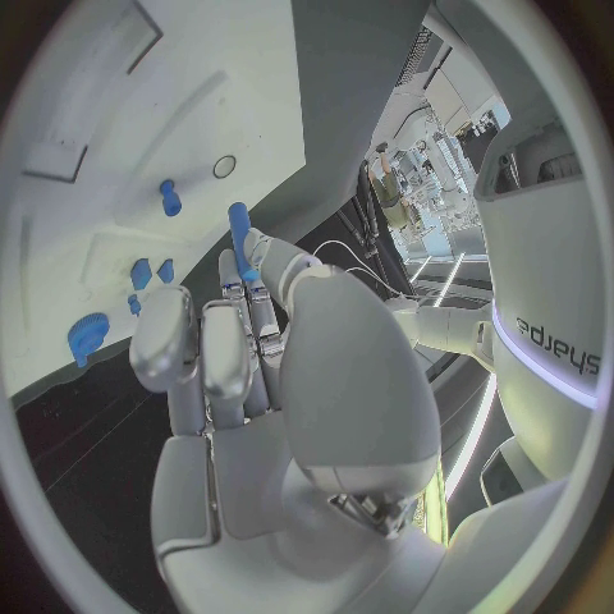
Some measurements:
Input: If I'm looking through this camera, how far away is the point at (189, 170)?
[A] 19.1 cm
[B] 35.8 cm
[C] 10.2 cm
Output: [C] 10.2 cm
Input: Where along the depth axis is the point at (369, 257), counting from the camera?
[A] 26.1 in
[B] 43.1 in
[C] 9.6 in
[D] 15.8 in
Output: [A] 26.1 in
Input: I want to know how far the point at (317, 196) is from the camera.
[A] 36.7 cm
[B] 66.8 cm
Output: [A] 36.7 cm
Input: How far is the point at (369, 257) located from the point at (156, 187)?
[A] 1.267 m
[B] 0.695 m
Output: [B] 0.695 m
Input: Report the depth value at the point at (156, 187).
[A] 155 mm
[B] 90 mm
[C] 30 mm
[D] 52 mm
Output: [B] 90 mm
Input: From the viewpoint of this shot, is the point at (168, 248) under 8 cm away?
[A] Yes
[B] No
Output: [B] No
